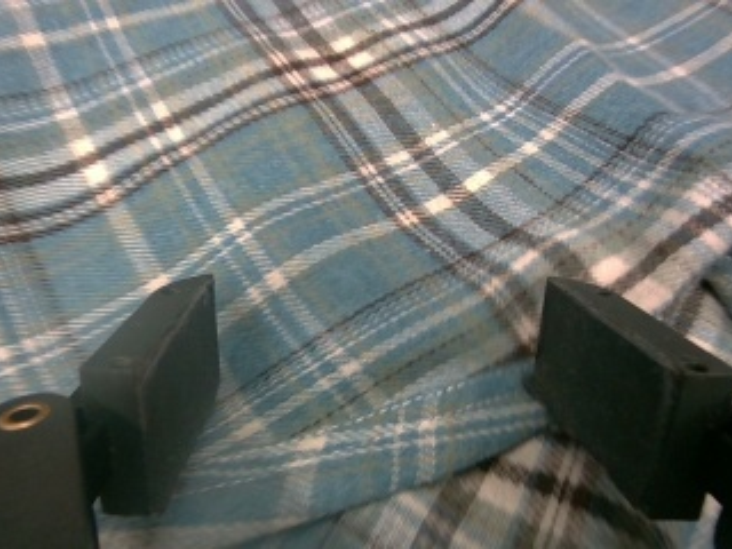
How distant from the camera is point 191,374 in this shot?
0.08 meters

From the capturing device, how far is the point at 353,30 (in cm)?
15.1

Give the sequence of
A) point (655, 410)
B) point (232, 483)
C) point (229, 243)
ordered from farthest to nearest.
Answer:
point (229, 243), point (232, 483), point (655, 410)

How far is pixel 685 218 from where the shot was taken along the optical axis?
0.368 ft

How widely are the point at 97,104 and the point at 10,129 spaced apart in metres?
0.02

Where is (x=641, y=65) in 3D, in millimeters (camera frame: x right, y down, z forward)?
(77, -59, 145)

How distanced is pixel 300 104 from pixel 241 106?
0.02 metres

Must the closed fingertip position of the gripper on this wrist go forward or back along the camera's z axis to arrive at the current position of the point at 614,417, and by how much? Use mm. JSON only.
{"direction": "back", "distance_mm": 39}

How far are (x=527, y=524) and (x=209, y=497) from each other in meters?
0.06

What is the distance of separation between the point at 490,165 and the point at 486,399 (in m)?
0.06

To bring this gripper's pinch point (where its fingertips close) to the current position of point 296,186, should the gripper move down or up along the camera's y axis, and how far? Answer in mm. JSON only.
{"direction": "up", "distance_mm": 28}

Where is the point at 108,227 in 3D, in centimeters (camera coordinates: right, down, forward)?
(-6.2, -1.1, 11.6)

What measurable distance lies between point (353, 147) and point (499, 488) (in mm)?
85

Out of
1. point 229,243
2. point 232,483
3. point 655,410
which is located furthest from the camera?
point 229,243

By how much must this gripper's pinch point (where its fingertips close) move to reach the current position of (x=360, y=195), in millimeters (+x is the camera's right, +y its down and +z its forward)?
(-3, -26, 8)

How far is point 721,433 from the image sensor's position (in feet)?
0.22

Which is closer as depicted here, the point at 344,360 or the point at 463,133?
the point at 344,360

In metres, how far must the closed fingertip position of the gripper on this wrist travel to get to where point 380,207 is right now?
0.02

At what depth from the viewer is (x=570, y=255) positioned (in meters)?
0.11

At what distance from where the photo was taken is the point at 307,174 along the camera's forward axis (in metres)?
0.12

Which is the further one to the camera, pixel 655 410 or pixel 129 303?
pixel 129 303

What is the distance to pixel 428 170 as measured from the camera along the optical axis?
125 millimetres

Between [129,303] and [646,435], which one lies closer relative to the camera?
[646,435]

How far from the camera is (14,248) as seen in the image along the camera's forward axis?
0.11m

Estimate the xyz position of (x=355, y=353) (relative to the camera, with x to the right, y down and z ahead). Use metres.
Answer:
(-0.002, 0.016, 0.102)

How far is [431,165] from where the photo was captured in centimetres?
12.6

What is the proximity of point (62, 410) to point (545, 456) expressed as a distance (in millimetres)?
82
